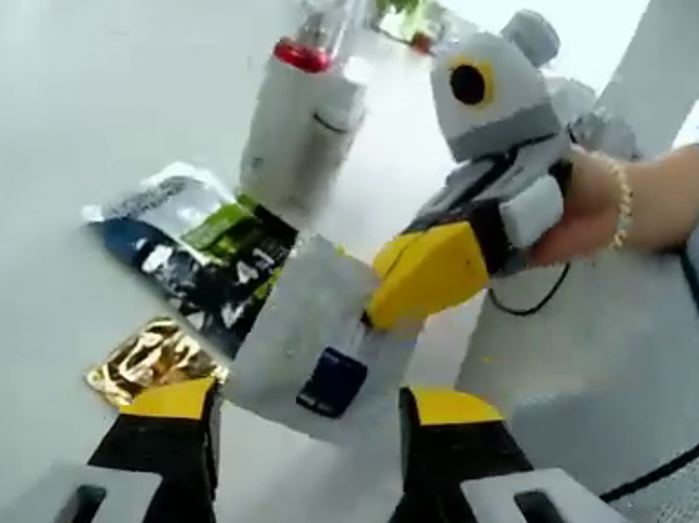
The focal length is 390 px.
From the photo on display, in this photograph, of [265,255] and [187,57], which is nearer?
[265,255]

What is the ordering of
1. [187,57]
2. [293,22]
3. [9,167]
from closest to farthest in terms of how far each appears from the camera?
[9,167] → [187,57] → [293,22]

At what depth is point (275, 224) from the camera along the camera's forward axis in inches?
11.38

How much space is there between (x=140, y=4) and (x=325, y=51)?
646mm

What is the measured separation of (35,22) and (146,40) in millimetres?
229

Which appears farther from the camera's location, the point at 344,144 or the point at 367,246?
the point at 367,246

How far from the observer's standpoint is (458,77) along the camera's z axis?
186mm

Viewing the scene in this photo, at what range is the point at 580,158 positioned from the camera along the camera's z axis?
0.199 meters

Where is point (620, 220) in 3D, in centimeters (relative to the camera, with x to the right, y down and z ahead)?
(18.4, -2.1, 21.3)

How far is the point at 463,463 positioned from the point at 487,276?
0.084 meters

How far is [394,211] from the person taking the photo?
375 mm

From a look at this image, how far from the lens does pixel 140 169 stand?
27.3 centimetres

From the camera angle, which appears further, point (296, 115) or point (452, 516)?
point (296, 115)

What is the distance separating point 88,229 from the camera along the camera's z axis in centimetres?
21.6

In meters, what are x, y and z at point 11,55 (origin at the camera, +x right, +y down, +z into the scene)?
(-0.440, -0.256, 0.299)

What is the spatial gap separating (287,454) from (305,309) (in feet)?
0.346

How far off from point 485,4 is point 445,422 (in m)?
2.662

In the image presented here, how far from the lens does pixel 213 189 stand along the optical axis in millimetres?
289

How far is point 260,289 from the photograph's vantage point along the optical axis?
0.245 meters

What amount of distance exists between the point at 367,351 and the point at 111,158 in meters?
0.269

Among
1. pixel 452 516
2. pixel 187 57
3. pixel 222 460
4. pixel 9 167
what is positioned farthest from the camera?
pixel 187 57

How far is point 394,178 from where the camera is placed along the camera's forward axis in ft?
1.381

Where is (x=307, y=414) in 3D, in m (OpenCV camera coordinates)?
(-0.013, 0.053, 0.125)
